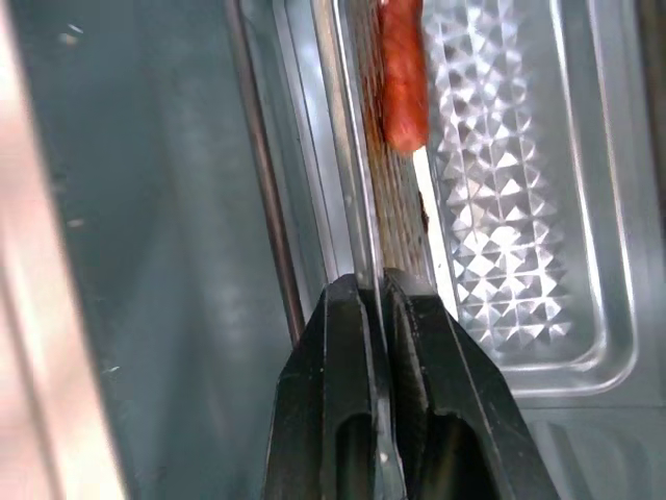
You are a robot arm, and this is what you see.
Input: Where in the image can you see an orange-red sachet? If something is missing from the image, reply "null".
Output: null
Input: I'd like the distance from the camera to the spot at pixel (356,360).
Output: ~63 mm.
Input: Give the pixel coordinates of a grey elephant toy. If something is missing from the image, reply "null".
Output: null
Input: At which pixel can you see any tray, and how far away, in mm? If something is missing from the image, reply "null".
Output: (364,156), 78 mm
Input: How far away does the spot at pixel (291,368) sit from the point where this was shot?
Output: ~64 mm.
